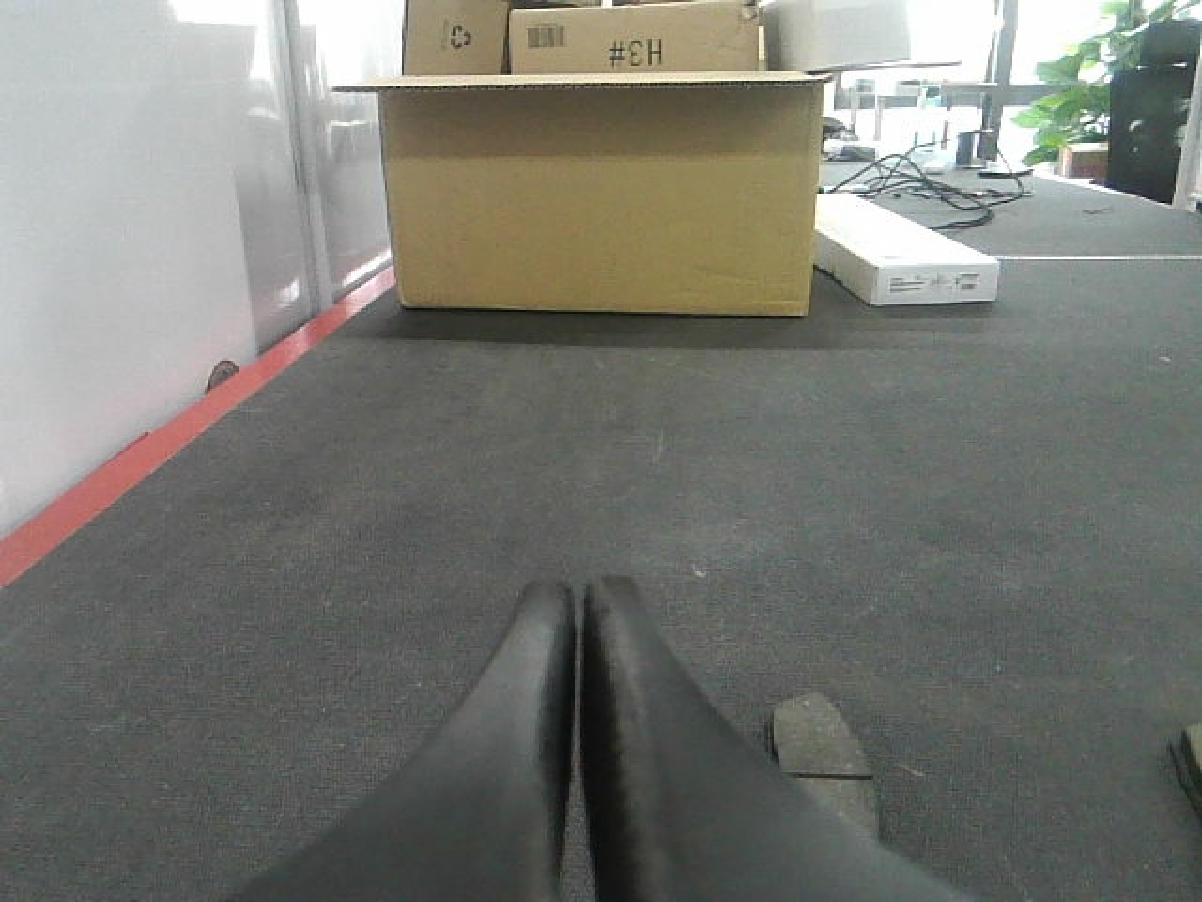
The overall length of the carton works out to 44 centimetres.
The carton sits 95 centimetres from the camera.
